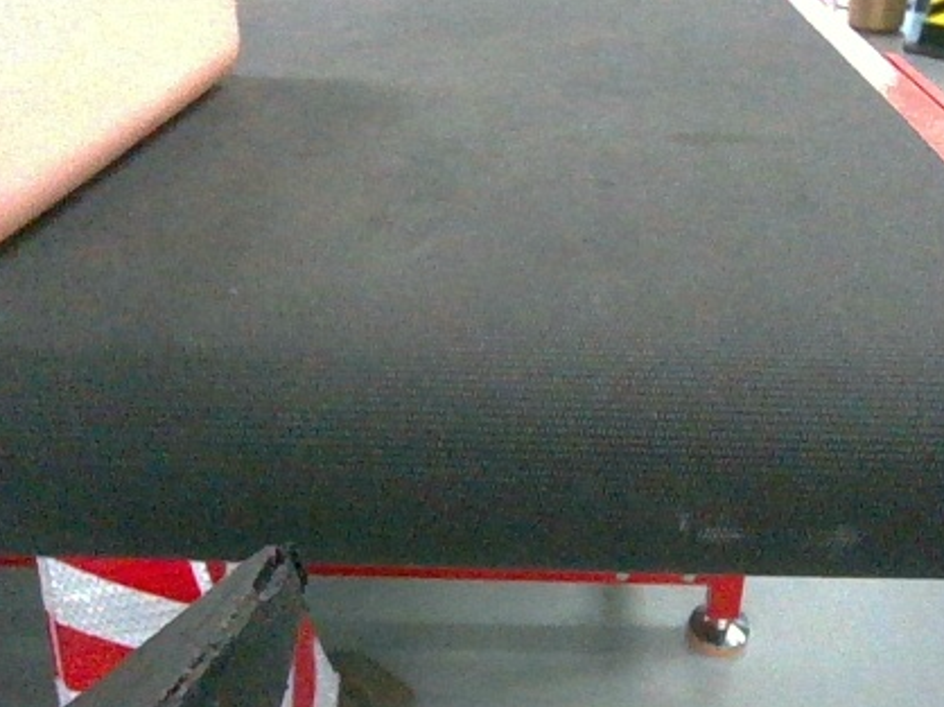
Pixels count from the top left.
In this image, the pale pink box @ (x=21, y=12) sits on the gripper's left.
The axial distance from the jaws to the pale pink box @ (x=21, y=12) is 23.2 centimeters.
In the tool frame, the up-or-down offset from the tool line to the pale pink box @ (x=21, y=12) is 2.4 centimeters up.
